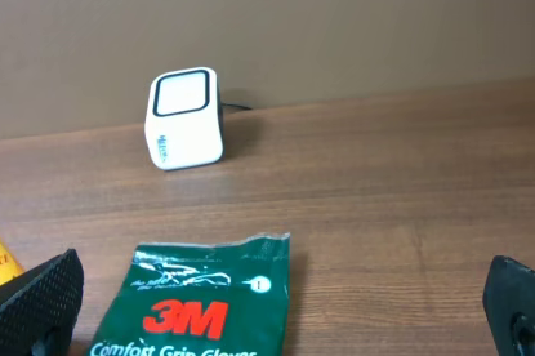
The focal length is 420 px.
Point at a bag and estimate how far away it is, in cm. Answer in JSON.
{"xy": [203, 298], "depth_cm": 30.8}
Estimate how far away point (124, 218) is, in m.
0.444
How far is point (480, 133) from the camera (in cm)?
48.4
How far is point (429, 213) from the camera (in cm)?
37.6
